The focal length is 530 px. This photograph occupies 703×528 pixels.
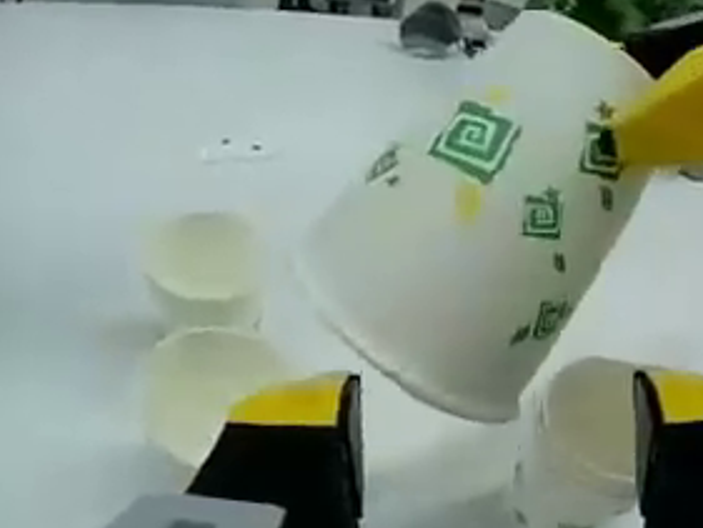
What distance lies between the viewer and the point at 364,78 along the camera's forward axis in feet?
2.609

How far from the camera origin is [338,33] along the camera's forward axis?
3.241 ft

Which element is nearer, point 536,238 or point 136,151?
point 536,238

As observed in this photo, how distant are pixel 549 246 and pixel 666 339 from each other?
371mm

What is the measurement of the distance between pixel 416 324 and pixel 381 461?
211 mm

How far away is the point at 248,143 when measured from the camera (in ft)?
1.834

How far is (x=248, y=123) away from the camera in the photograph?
1.965 ft

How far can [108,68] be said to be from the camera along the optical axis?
0.652 meters

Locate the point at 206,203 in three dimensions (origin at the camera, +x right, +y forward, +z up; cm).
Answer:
(-13.0, 46.0, 4.7)

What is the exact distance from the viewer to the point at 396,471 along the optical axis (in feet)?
0.936

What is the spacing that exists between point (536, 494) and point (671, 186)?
0.612 m

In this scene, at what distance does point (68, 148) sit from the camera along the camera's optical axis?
0.482 metres

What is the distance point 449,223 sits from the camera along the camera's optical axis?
0.103 m

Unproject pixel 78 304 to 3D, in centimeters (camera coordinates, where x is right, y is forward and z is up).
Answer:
(-19.3, 33.8, -3.9)

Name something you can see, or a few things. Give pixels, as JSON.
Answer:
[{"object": "held cup", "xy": [576, 444]}]

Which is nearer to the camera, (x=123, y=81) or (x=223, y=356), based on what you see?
(x=223, y=356)

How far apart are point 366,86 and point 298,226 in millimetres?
390

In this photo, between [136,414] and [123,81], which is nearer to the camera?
[136,414]
